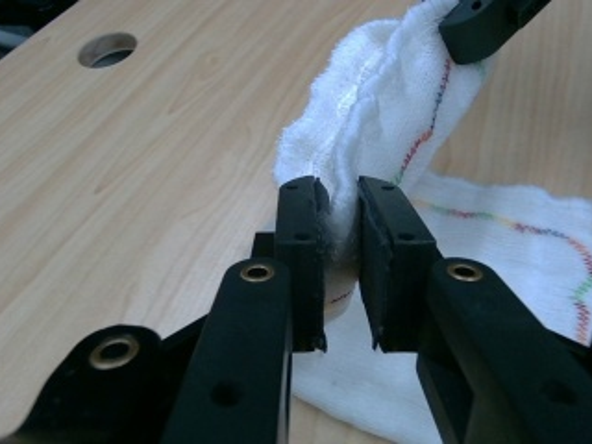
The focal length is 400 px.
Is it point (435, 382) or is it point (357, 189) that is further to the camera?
point (357, 189)

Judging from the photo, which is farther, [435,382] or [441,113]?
[441,113]

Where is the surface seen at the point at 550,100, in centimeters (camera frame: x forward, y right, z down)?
(25.4, 16.6, -7.9)

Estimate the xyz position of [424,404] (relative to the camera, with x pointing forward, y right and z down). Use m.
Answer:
(0.163, 0.053, 0.075)

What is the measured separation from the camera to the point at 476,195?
0.217 metres

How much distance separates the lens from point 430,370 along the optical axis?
2.95 inches

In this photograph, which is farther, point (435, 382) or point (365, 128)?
point (365, 128)

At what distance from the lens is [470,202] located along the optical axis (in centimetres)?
21.5

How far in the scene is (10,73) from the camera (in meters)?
0.336

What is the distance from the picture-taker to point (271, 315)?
2.47 inches

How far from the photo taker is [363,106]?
10.1 centimetres

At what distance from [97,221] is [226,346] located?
8.24 inches

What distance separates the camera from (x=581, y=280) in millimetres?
185

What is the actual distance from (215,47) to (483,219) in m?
0.245

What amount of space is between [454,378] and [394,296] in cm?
1.8

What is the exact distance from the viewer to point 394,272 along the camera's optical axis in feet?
0.252

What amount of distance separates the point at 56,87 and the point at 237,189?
0.627 feet

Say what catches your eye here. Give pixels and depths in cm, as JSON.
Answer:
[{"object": "towel", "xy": [380, 102], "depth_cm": 10.5}]
